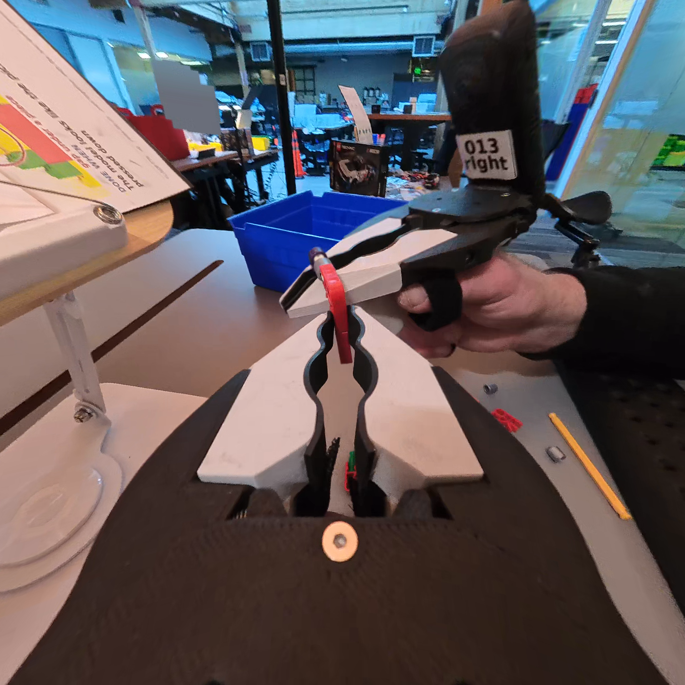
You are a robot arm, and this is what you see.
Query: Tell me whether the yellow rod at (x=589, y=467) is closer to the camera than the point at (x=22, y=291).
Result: No.
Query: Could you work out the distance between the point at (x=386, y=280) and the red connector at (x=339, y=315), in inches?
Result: 1.4 in.
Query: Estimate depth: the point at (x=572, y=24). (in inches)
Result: 147.0 in.
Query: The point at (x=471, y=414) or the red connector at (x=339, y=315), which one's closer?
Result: The point at (x=471, y=414).
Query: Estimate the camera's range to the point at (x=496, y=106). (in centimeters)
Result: 15.3 cm.
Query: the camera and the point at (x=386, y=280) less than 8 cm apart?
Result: No.
